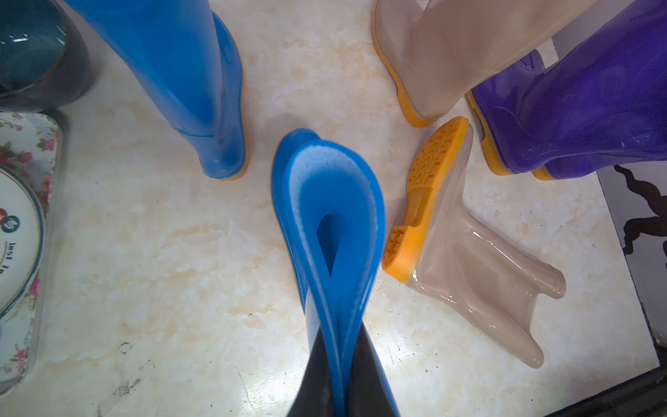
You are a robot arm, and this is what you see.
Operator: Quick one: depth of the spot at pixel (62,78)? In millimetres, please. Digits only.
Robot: 267
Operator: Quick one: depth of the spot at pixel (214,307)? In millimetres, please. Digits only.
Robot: 313
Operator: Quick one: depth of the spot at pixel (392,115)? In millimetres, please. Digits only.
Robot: 399
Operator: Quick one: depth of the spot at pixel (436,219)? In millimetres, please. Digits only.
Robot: 318
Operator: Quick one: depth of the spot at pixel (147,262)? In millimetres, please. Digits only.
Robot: 305
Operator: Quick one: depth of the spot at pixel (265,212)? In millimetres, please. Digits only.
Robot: 339
